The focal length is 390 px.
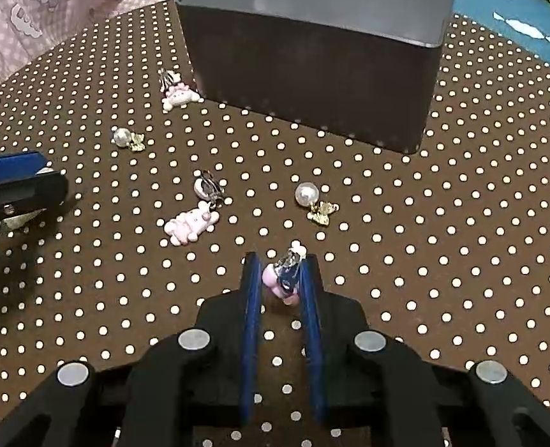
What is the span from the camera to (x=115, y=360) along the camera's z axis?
0.505ft

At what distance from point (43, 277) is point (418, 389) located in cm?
18.5

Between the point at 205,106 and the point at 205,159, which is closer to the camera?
the point at 205,159

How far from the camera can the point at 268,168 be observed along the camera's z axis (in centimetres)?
20.6

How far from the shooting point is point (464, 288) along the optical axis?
0.159 meters

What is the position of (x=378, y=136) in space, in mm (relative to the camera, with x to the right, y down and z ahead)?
(55, -45, 201)

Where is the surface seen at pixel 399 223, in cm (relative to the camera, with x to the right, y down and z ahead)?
(5.9, 0.1, 18.1)

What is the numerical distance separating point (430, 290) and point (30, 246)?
0.668 ft

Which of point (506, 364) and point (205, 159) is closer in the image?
point (506, 364)

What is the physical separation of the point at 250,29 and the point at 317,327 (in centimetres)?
15.4

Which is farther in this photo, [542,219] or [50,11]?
[50,11]

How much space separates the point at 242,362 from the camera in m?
0.076

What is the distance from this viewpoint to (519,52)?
25.1cm

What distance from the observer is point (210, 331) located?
3.34 inches

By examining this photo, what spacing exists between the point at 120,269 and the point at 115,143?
3.30 inches

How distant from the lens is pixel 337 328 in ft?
0.276

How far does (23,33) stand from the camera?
1.989ft

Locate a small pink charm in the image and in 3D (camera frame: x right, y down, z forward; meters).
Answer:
(279, 279), at (0.002, 0.019, 0.134)
